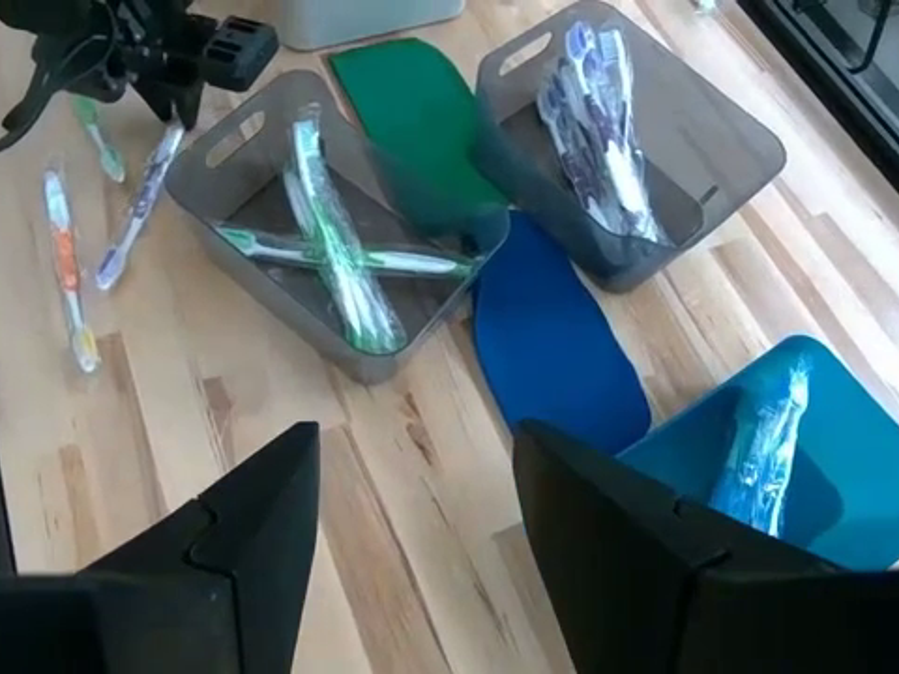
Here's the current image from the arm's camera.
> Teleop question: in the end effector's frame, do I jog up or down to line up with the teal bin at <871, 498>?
down
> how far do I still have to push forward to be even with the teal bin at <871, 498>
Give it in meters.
roughly 0.229 m
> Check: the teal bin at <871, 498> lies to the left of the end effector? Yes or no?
no
